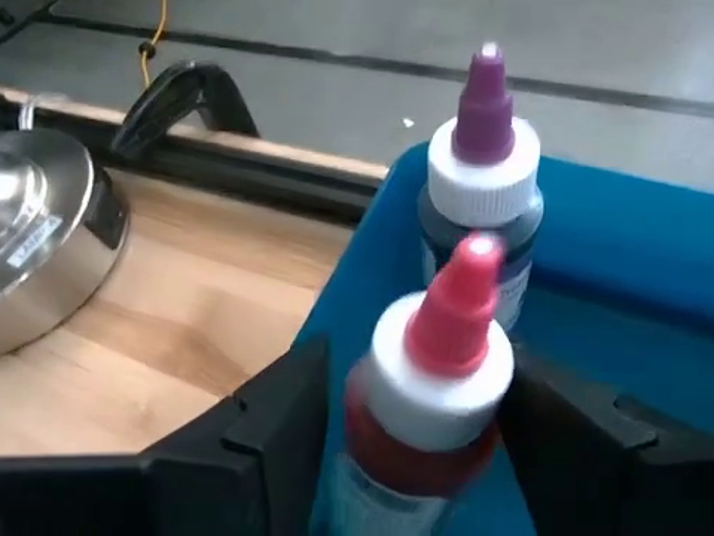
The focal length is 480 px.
Measured from the camera, the dark bottle @ (482, 179) is 11.5 centimeters away.
In camera coordinates, the red bottle @ (439, 372) has a depth of 8.0 centimeters.
The spot at pixel (5, 207) is at a depth of 22.5 centimeters.
Of the two, the spot at pixel (174, 422) and the spot at pixel (207, 33), the one nearest the camera is the spot at pixel (174, 422).
From the lens, the spot at pixel (52, 234) is about 22.5 centimeters away.
The camera depth at the spot at pixel (269, 286) is 22.4 centimeters.
Along the camera's viewing axis, the spot at pixel (27, 192) is 23.2 centimeters out.
The distance from the camera to the spot at pixel (204, 58) comes out to 196.1 centimeters.
